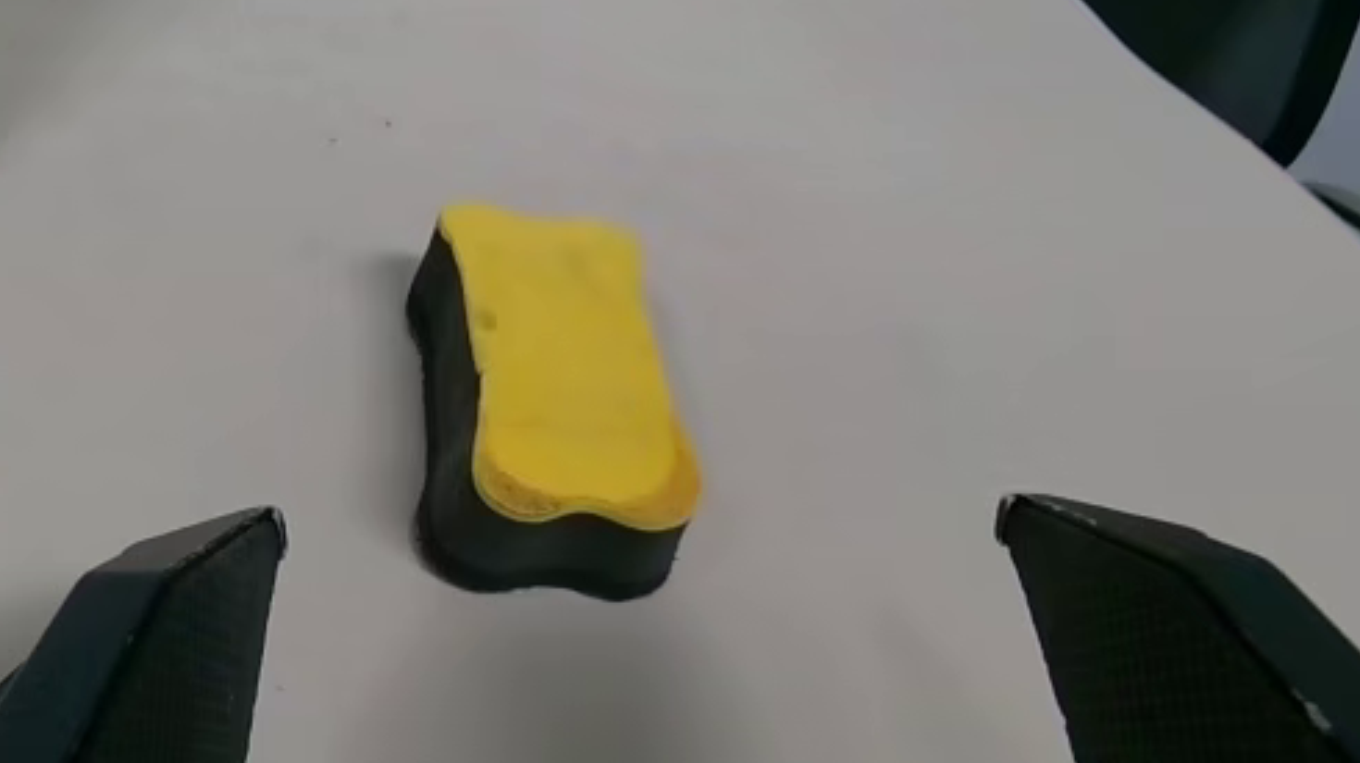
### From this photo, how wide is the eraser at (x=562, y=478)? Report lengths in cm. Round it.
About 4 centimetres.

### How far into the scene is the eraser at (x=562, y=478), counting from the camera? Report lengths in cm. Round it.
About 14 centimetres.

